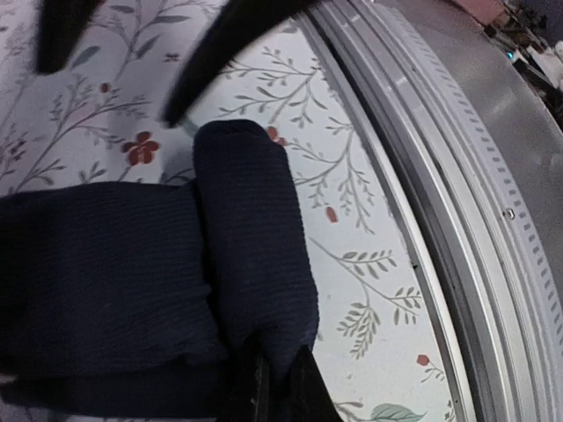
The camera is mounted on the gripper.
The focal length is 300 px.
depth check: the thick tube located at (252, 255) beyond the surface at (303, 55)? Answer in JSON. -> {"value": false}
From the camera's point of view, is the surface at (508, 345) more than 3 inches away? Answer in JSON. -> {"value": true}
Tell me: the surface at (366, 75) or the surface at (258, 98), which is nearer the camera? Answer in JSON. -> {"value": "surface at (258, 98)"}
Which one is more in the foreground, the surface at (453, 292) or the surface at (102, 252)? Answer in JSON. -> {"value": "surface at (102, 252)"}
Need depth of the surface at (172, 117) from the camera. Answer in inches. Answer in JSON. -> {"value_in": 3.2}
